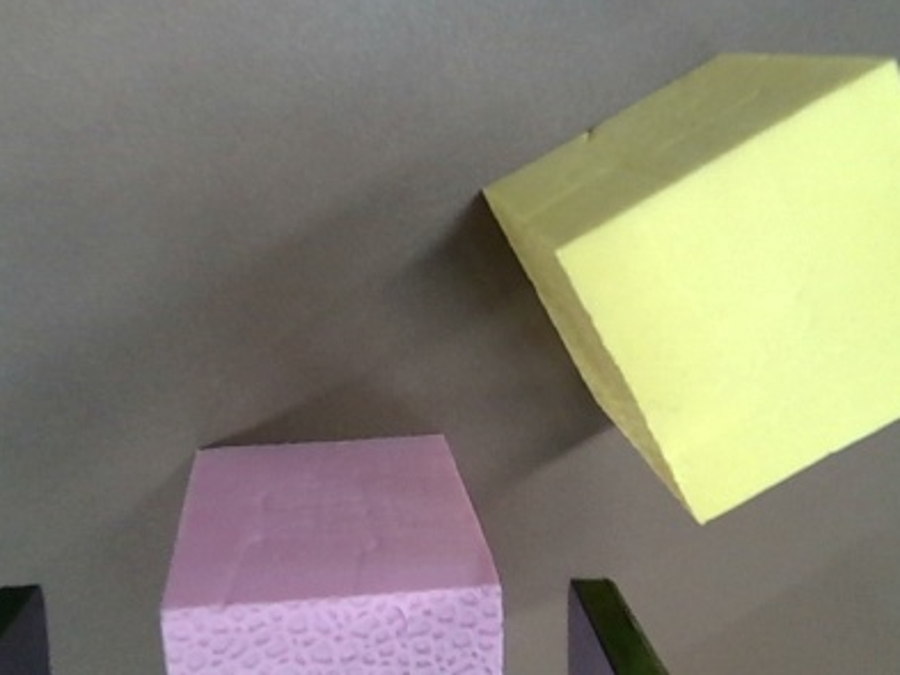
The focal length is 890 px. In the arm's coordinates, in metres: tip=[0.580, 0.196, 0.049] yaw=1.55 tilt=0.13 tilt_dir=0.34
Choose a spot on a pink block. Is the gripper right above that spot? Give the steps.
Pink block: pixel (337, 628)
Spot straight below the gripper: (309, 598)
Error right in the picture ≈ 0.005 m
Error up in the picture ≈ 0.001 m
Picture right, in the arm's axes = (cos(yaw), sin(yaw)) = (cos(1.55), sin(1.55)) = (0.021, 1.000)
Picture up, in the arm's axes = (-sin(yaw), cos(yaw)) = (-1.000, 0.021)
Move = error right × picture right + error up × picture up = 0.005 × (0.021, 1.000) + 0.001 × (-1.000, 0.021) = (-0.001, 0.005) m
New position = tip + move = (0.580, 0.196) + (-0.001, 0.005) = (0.579, 0.201) m
Length of the move = √((-0.001)² + 0.005²) = 0.005 m
Lined up (within 0.02 m)? 0.005 < 0.02, so yes
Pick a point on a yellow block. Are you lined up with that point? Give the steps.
Yellow block: pixel (766, 273)
Spot straight below the gripper: (309, 598)
Error right in the picture ≈ 0.077 m
Error up in the picture ≈ 0.062 m
Picture right, in the arm's axes = (cos(yaw), sin(yaw)) = (cos(1.55), sin(1.55)) = (0.021, 1.000)
Picture up, in the arm's axes = (-sin(yaw), cos(yaw)) = (-1.000, 0.021)
Move = error right × picture right + error up × picture up = 0.077 × (0.021, 1.000) + 0.062 × (-1.000, 0.021) = (-0.060, 0.078) m
New position = tip + move = (0.580, 0.196) + (-0.060, 0.078) = (0.520, 0.274) m
Length of the move = √((-0.060)² + 0.078²) = 0.098 m
Lined up (within 0.02 m)? 0.098 ≥ 0.02, so no
